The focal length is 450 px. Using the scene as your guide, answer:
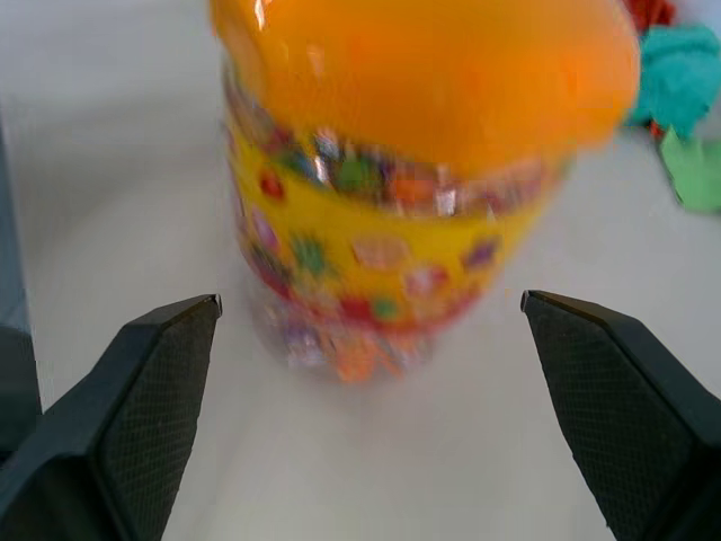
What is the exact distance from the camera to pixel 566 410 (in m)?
0.085

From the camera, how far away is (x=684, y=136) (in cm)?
48.9

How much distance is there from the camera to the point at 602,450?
73 millimetres

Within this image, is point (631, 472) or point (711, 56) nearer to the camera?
point (631, 472)

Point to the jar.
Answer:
(394, 214)

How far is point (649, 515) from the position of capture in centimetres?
6.3

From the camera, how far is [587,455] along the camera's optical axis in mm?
77

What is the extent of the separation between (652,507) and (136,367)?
77 millimetres

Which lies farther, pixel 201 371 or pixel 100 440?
pixel 201 371

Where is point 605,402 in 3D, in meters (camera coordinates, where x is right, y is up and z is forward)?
(0.041, -0.022, 0.072)

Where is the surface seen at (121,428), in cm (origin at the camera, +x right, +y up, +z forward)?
(-3.1, -2.1, 6.0)

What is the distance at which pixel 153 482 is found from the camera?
6.7 centimetres

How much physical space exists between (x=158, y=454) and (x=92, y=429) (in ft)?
0.049

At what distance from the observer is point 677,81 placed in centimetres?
47.0

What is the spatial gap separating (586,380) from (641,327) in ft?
0.042

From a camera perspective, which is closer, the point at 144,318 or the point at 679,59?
the point at 144,318

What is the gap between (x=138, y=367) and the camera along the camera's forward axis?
66 mm
